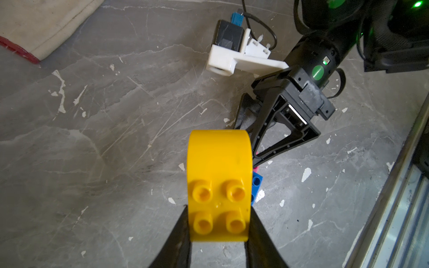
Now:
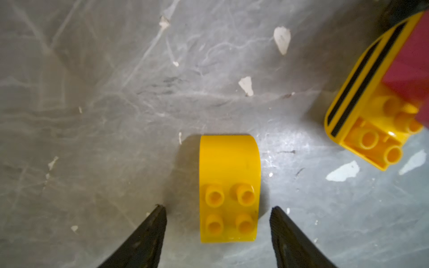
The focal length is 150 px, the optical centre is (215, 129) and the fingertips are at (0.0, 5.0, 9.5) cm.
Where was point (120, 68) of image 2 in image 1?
[129, 162]
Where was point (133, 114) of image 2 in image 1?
[131, 182]
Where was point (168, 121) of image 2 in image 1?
[146, 184]
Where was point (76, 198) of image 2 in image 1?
[90, 231]
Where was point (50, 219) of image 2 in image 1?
[70, 247]
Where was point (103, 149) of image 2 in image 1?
[113, 200]
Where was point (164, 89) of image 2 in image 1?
[146, 170]
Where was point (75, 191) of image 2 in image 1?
[91, 226]
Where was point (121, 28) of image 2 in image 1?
[133, 147]
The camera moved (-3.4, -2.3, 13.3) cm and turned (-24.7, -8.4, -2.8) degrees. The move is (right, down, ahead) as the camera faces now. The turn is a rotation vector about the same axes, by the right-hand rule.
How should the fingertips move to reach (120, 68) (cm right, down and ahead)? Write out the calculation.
In image 1: (129, 162)
Lens distortion: small
Corrected for the turn = (129, 162) rotated by (24.7, 8.4, 2.8) degrees = (156, 93)
Shift in x = 156 - 120 = 36 px
Pixels from centre = 156 - 215 = -59 px
Depth = (focal length × move right - pixels from centre × move ahead) / shift = (150 × (-3.4) - (-59) × 13.3) / 36 = (-510 - (-784.7)) / 36 = 274.7 / 36 = 7.6 cm
Right of the camera ≈ -4.9 cm
Down from the camera ≈ -2.9 cm
Offset = (right, down, depth) - fingertips = (-4.9, -2.9, 7.6) - (0.0, 5.0, 9.5) = (-4.9, -7.9, -1.9) cm
Between the fingers? no
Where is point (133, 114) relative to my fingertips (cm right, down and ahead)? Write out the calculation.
In image 1: (131, 182)
Lens distortion: small
Corrected for the turn = (131, 182) rotated by (24.7, 8.4, 2.8) degrees = (160, 111)
Shift in x = 160 - 133 = 27 px
Pixels from centre = 160 - 215 = -55 px
Depth = (focal length × move right - pixels from centre × move ahead) / shift = (150 × (-3.4) - (-55) × 13.3) / 27 = (-510 - (-731.5)) / 27 = 221.5 / 27 = 8.2 cm
Right of the camera = (x - centre x) × depth / focal length = (133 - 215) × 8.2 / 150 = -4.5 cm
Down from the camera = (y - centre y) × depth / focal length = (114 - 129) × 8.2 / 150 = -0.8 cm
Offset = (right, down, depth) - fingertips = (-4.5, -0.8, 8.2) - (0.0, 5.0, 9.5) = (-4.5, -5.8, -1.3) cm
Between the fingers? no
